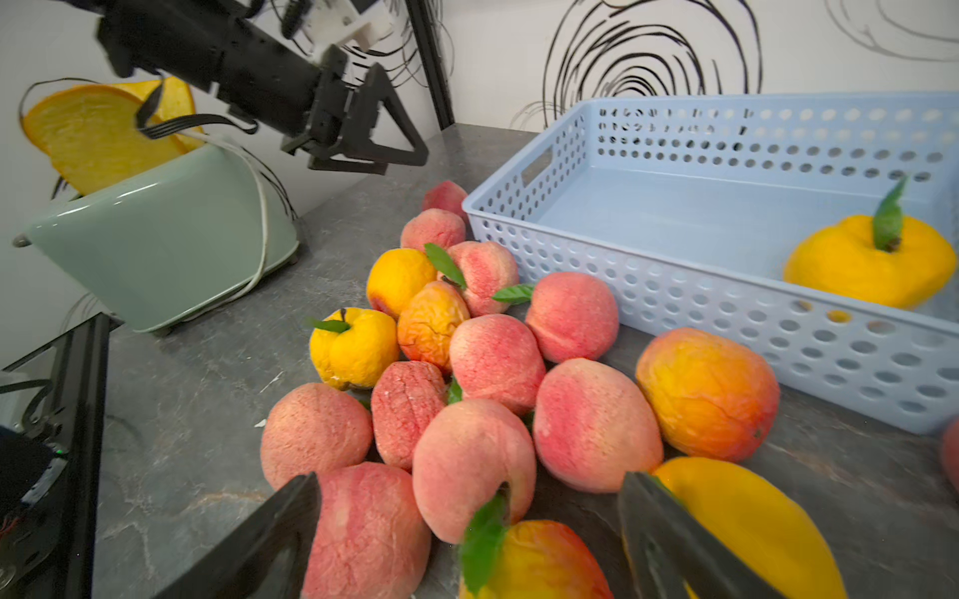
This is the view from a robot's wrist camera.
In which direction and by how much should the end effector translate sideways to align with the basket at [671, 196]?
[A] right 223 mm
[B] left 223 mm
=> [A]
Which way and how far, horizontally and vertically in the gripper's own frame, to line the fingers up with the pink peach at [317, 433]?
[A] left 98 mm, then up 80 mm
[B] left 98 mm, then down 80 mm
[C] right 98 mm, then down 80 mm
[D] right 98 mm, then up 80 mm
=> [B]
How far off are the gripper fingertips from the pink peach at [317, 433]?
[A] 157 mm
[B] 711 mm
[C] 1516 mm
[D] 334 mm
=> [A]
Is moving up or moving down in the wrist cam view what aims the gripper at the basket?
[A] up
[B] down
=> [A]
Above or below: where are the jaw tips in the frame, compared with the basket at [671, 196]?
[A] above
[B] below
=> [B]
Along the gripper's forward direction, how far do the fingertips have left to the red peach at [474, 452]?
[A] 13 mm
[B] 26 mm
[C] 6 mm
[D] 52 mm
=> [D]
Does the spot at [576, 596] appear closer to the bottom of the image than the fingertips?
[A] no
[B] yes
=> [B]
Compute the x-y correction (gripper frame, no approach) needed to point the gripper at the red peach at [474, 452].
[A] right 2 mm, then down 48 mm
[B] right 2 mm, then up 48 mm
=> [A]
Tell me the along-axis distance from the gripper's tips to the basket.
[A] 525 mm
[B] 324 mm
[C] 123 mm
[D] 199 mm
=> [B]
